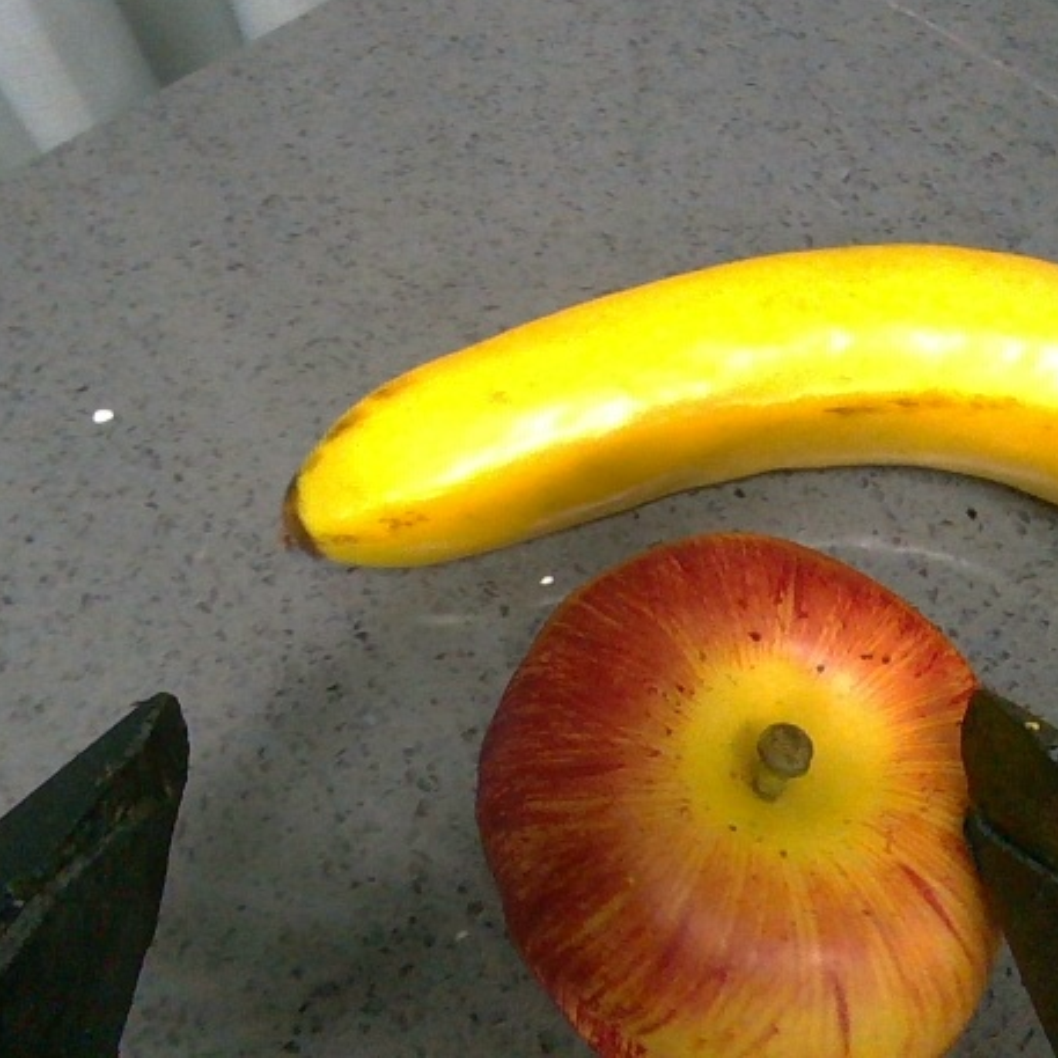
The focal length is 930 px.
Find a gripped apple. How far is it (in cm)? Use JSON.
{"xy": [723, 792], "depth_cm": 9.9}
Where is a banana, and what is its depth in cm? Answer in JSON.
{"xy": [1054, 380], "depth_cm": 15.8}
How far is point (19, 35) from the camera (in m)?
0.254
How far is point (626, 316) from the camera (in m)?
0.170
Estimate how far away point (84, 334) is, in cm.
23.6
